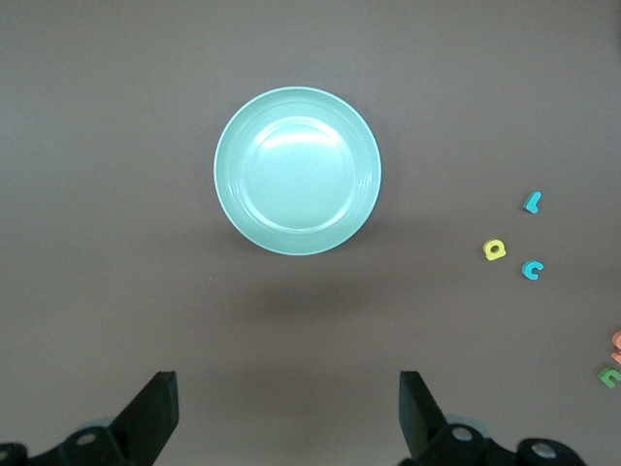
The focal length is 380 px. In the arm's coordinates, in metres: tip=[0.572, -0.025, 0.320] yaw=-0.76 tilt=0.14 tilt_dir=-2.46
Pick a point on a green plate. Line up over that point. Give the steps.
Green plate: pixel (298, 170)
Going straight down, the gripper lands at: (309, 229)
Gap right in the image ~ -0.012 m
Gap up in the image ~ 0.073 m
Image right, in the arm's axes = (cos(yaw), sin(yaw)) = (cos(-0.76), sin(-0.76)) = (0.725, -0.689)
Image up, in the arm's axes = (-sin(yaw), cos(yaw)) = (0.689, 0.725)
Move = gap right * image right + gap up * image up = -0.012 * (0.725, -0.689) + 0.073 * (0.689, 0.725) = (0.042, 0.061) m
Target = tip + move = (0.572, -0.025) + (0.042, 0.061) = (0.614, 0.036) m
Length of the move = sqrt(0.042**2 + 0.061**2) = 0.074 m
Lined up to begin with (within 0.02 m)? 0.074 >= 0.02, so no
